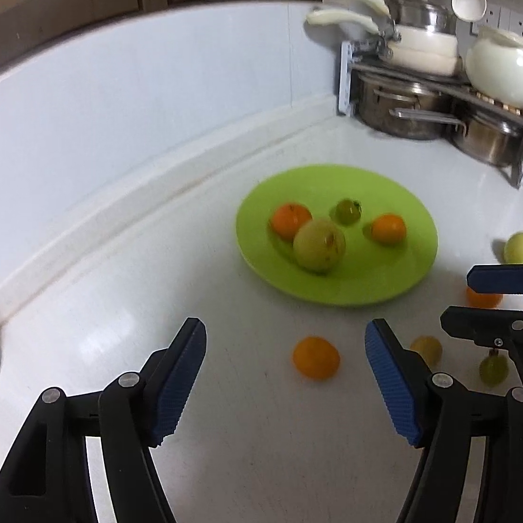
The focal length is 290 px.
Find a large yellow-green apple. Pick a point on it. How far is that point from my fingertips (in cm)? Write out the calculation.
Where the fingertips would meet: at (285, 323), depth ≈ 13.1 cm
Large yellow-green apple: at (318, 244), depth ≈ 24.5 cm
Forward = object depth − fingertip depth = 24.5 − 13.1 = 11.4 cm
Right of the fingertips ≈ 2.8 cm
Down from the fingertips ≈ -3.8 cm
Straight-line distance = √(forward² + right² + down²) = √(11.4² + 2.8² + (-3.8)²) = 12.3 cm
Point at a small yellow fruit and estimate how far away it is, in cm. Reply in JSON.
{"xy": [427, 348], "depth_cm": 19.7}
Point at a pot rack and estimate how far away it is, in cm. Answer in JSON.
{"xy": [415, 75], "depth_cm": 40.2}
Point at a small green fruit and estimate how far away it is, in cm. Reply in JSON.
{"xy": [348, 211], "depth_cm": 30.4}
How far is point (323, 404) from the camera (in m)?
0.193
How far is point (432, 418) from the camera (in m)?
0.062
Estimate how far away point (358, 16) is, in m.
0.367
